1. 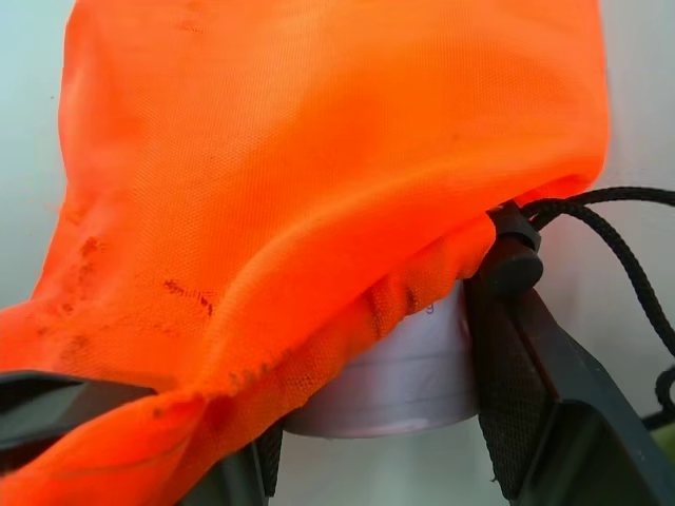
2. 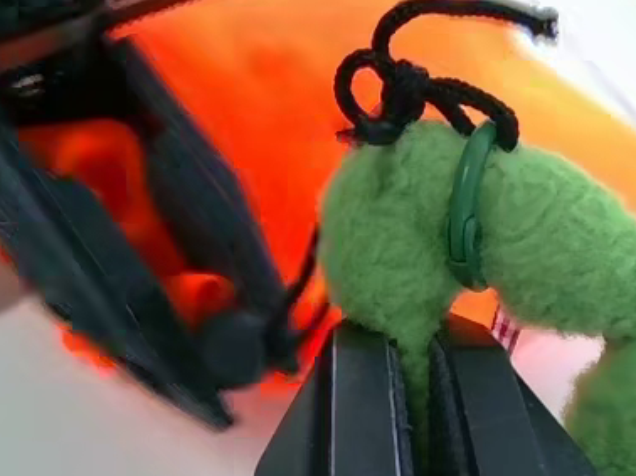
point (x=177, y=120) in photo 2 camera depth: 14.0cm.
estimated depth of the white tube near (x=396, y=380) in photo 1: 7.0cm.
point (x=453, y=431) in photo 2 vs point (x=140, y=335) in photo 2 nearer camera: Point (x=453, y=431) in photo 2.
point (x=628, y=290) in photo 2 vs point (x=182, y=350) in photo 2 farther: Point (x=182, y=350) in photo 2.
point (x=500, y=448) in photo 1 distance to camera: 7.2cm.
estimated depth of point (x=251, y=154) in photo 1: 7.5cm.
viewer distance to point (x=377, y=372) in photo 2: 7.8cm.
